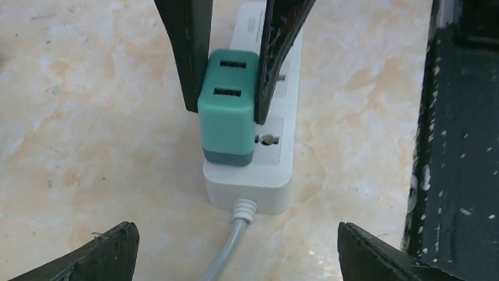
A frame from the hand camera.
<question>What's the depth to the white power strip located at column 258, row 181 (cm)?</question>
<answer>19</answer>
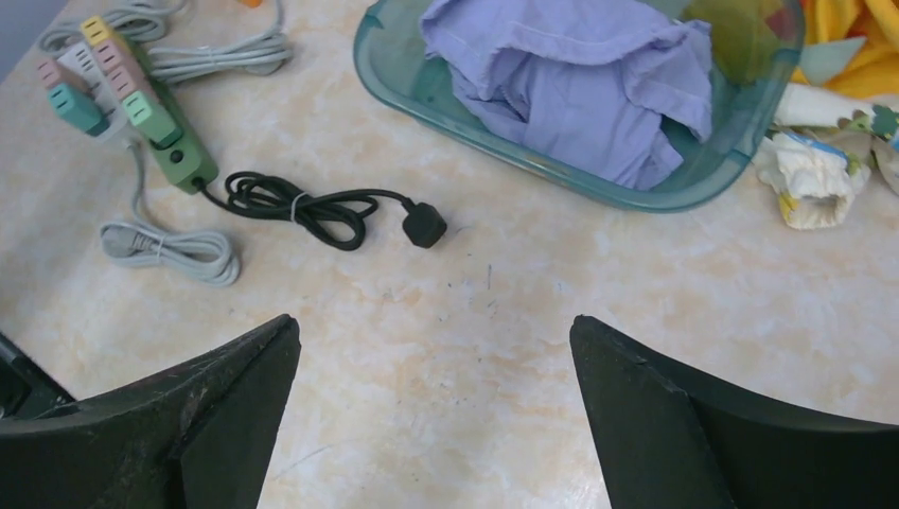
<question>What's the depth to the black plug located at column 422, row 223 (cm)?</question>
<answer>43</answer>
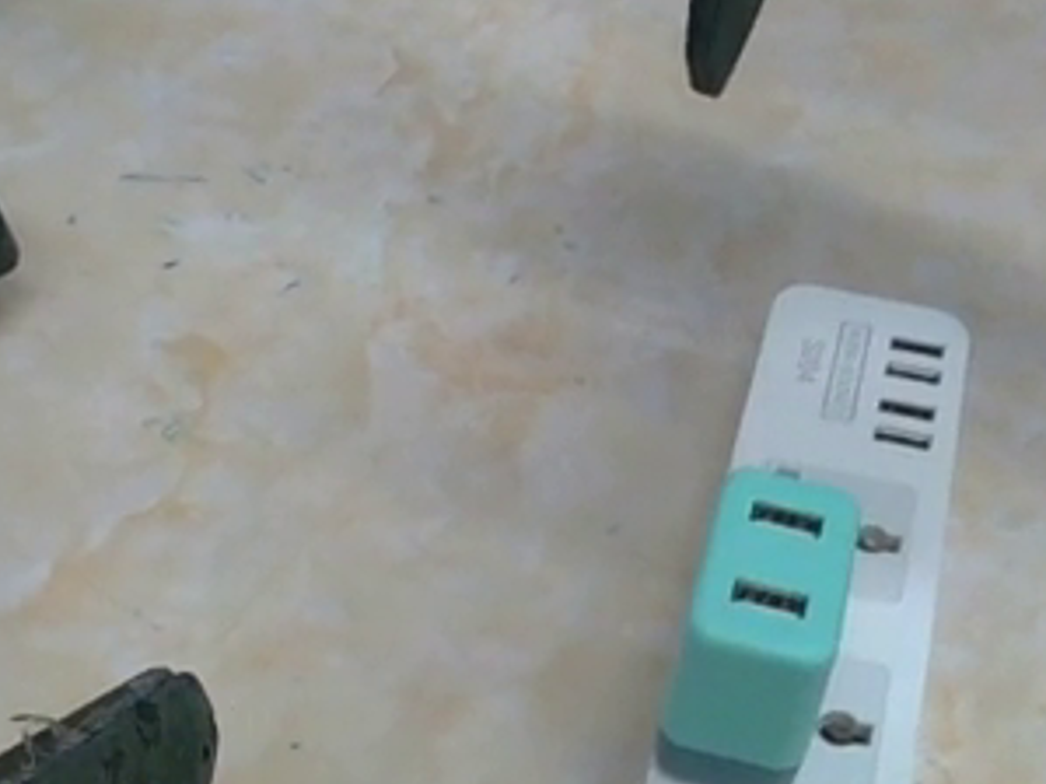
<question>What's the depth to the white power strip located at column 865, row 358 (cm)?</question>
<answer>36</answer>
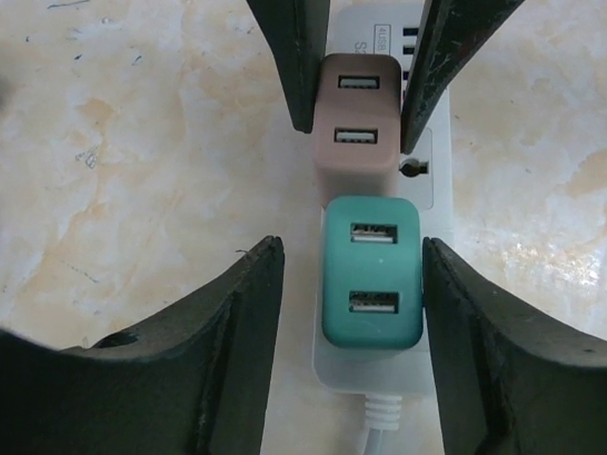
<question>What's the depth to the teal plug located at column 371, row 316 (cm)?</question>
<answer>12</answer>
